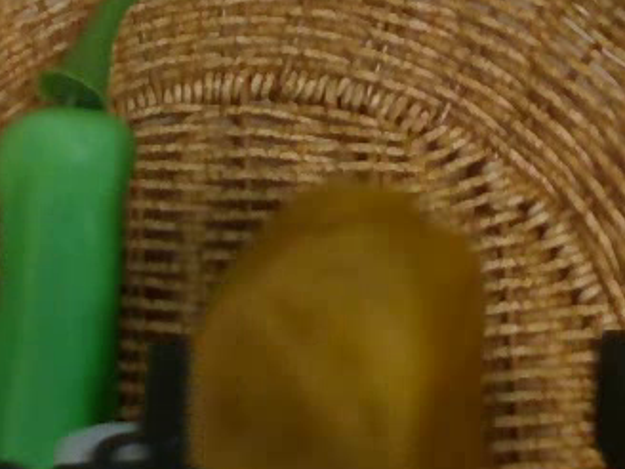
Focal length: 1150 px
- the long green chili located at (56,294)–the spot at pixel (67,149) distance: 3.3 cm.
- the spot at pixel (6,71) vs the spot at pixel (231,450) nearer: The spot at pixel (231,450).
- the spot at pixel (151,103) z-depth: 28.4 cm.
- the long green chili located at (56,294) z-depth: 24.8 cm.
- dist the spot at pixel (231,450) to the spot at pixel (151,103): 10.1 cm.
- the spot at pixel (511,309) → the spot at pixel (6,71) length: 13.2 cm.
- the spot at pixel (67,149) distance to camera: 25.3 cm.
